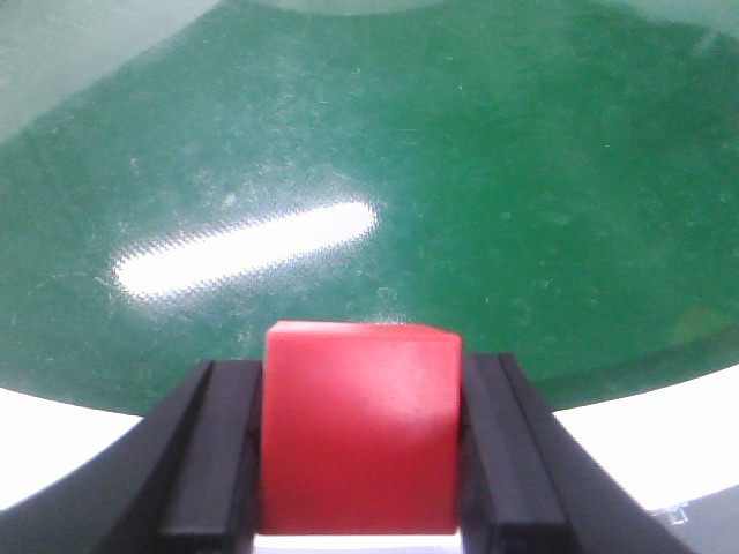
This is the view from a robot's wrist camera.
Question: What's the camera's distance to the point at (604, 68)?
Answer: About 0.540m.

Question: Estimate the depth separation of the point at (531, 292) relative to the point at (293, 426).
Answer: About 0.310m.

Question: I'm trying to tell which is farther from the camera, the point at (412, 275) or the point at (707, 105).
Answer: The point at (707, 105).

Question: Is it the point at (345, 151) or the point at (52, 417) that's closer to the camera?
Answer: The point at (52, 417).

Question: Kindly provide the distance between the point at (412, 275) and the point at (293, 426).
Answer: About 0.324m.

Question: Distance from the point at (345, 151) to the point at (52, 417)?
Answer: About 0.289m.

Question: Checking: how far is the point at (604, 68) from the point at (707, 105)?
Answer: About 0.094m.

